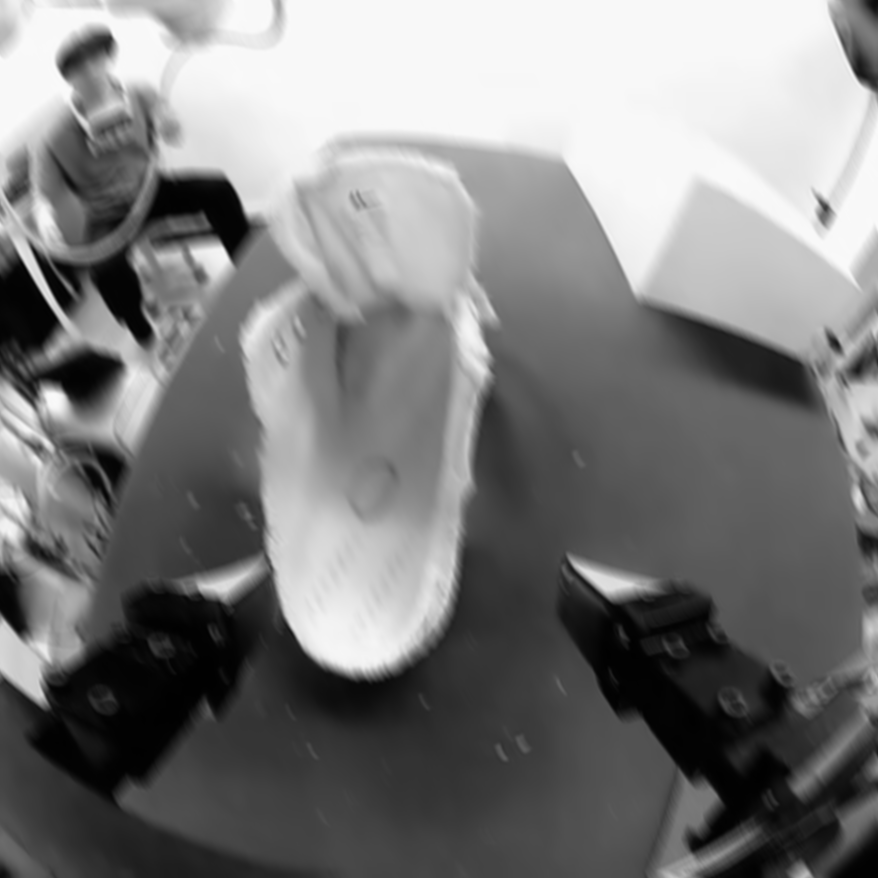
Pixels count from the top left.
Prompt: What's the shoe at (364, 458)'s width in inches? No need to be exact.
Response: 3

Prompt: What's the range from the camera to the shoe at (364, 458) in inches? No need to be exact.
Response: 8

